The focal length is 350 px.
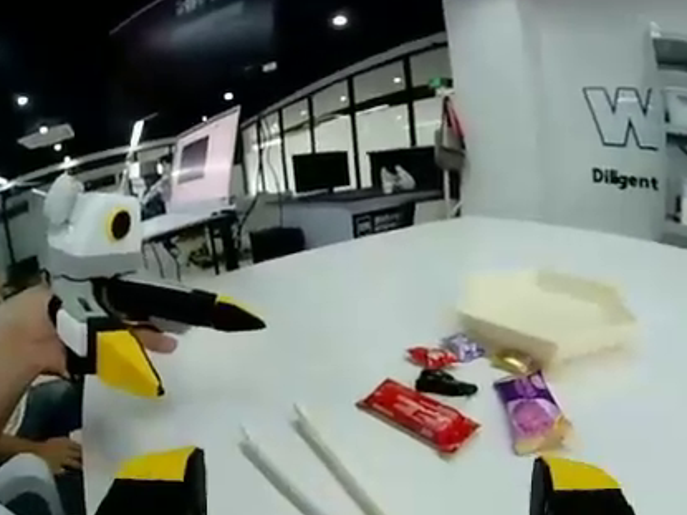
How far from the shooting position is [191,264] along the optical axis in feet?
12.88

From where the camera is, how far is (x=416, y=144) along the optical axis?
4022mm

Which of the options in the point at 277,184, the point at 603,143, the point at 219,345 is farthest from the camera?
the point at 277,184

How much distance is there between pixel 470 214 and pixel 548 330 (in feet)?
8.78

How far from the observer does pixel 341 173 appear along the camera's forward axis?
3.31 m

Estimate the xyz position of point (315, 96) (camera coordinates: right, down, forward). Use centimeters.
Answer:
(-45.9, -254.8, 512.4)

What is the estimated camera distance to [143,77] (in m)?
0.76

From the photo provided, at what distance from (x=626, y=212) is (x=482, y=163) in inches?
48.86

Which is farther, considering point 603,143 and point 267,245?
point 267,245

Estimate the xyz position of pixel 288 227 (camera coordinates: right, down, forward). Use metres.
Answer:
(-0.471, -0.262, 3.011)

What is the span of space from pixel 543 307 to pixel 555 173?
2.52 metres

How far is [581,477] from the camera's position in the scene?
68mm

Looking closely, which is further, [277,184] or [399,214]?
[277,184]

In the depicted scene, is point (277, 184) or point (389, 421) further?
point (277, 184)

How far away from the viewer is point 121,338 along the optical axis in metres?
0.16

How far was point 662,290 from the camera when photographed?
1.267ft

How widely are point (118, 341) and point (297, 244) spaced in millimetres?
2777

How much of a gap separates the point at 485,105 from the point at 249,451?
9.671ft

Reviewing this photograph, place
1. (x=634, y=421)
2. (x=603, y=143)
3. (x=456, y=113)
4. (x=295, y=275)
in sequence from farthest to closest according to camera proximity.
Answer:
(x=456, y=113) > (x=603, y=143) > (x=295, y=275) > (x=634, y=421)

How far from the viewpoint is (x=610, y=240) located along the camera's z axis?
0.72 meters

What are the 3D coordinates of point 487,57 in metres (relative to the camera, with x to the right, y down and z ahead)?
(1.141, -1.696, 2.382)

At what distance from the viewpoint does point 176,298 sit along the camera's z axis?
250 millimetres

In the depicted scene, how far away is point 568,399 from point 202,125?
0.98 meters
